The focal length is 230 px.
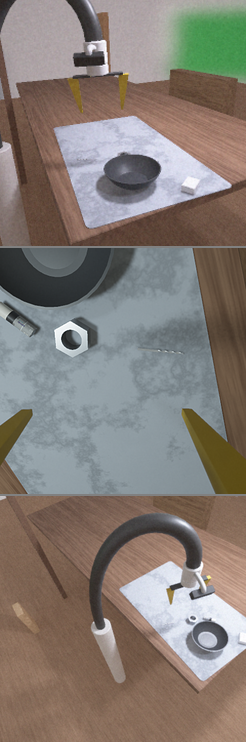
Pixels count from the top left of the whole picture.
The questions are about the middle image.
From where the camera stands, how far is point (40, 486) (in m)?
0.397

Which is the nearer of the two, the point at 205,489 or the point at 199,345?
the point at 199,345

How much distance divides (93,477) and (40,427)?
0.412 feet

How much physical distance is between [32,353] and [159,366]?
0.556 feet

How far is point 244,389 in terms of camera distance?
1.017 ft

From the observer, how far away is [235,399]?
31.7 centimetres

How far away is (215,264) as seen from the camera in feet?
0.827

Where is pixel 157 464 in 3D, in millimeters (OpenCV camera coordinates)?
(56, 152, 367)

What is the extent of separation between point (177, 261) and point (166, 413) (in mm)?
200

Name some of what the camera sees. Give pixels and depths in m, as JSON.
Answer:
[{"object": "battery", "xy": [15, 319], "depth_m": 0.271}, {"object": "nut", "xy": [66, 344], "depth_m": 0.282}]

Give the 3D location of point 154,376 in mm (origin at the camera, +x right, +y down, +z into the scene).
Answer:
(44, 7, 306)

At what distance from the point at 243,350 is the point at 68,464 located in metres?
0.317

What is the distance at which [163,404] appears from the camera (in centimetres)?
32.2

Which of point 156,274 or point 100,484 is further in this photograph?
point 100,484

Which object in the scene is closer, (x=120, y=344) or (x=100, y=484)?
(x=120, y=344)

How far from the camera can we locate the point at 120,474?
0.378 meters

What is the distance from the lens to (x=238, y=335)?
28.1 cm

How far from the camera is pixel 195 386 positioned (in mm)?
309
